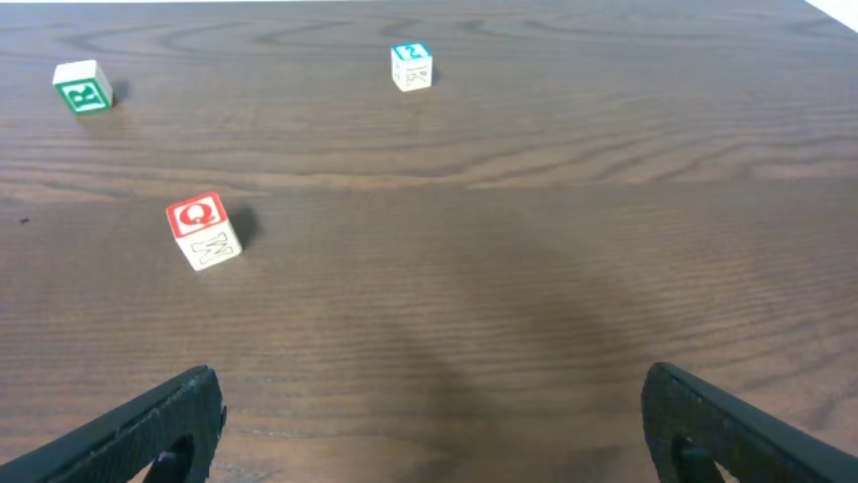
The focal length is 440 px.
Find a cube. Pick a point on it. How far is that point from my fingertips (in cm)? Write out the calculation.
Where the fingertips would meet: pixel (424, 399), depth ≈ 9.5 cm
Cube: pixel (204, 234), depth ≈ 25.3 cm
Ahead = object depth − fingertip depth = 25.3 − 9.5 = 15.8 cm
Right of the fingertips ≈ -12.9 cm
Down from the fingertips ≈ -3.8 cm
Total distance = √(ahead² + right² + down²) = √(15.8² + (-12.9)² + (-3.8)²) = 20.7 cm
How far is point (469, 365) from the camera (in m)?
0.229
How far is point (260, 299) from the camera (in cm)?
25.3
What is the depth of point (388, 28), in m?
0.483
